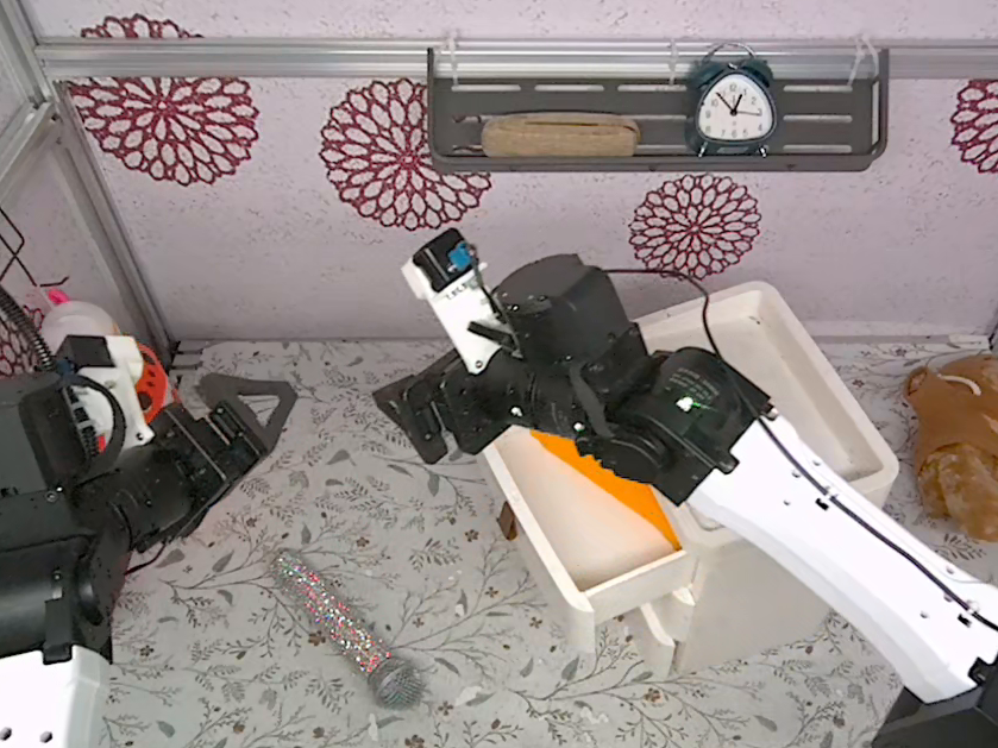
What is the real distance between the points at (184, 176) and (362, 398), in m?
0.346
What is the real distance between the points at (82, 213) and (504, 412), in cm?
74.5
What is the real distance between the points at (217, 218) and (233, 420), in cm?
63.1
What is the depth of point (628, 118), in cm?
91.9
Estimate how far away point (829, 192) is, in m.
1.105
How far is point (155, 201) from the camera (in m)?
1.102
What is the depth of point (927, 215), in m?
1.137
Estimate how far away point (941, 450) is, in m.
1.023
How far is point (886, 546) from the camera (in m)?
0.490
